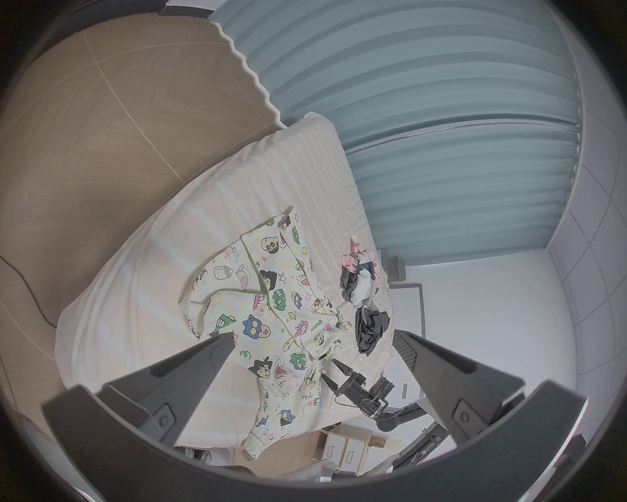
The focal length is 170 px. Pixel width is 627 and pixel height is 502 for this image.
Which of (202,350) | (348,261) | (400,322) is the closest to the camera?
(202,350)

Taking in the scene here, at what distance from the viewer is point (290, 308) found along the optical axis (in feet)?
1.279

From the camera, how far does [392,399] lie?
1.190 metres

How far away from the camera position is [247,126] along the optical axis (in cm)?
88.5

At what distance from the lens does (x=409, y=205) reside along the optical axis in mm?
1501

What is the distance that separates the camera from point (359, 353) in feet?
2.846

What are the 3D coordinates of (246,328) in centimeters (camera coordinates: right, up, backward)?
(-12.5, -14.6, -28.8)

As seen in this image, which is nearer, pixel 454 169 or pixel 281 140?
pixel 281 140

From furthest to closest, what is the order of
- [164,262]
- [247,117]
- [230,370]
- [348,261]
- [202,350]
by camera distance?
[247,117] > [348,261] > [230,370] > [164,262] > [202,350]

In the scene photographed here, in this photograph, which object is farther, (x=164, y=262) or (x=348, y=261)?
(x=348, y=261)

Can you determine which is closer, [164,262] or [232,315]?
[164,262]

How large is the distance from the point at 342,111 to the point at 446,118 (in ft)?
2.551

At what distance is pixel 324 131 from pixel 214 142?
1.911 feet

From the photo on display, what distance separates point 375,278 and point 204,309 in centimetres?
80.4

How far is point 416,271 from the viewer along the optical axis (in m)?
2.074

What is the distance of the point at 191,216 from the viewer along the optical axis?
0.800 feet

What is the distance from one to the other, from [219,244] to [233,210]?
7.7 centimetres

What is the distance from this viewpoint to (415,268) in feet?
6.920

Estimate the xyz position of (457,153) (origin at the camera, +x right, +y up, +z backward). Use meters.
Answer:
(1.150, 0.777, -0.976)

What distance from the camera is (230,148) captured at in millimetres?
775

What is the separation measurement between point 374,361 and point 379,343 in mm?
165

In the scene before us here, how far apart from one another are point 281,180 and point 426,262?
2.322 m

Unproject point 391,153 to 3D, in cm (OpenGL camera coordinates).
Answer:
(62.7, 78.4, -117.8)
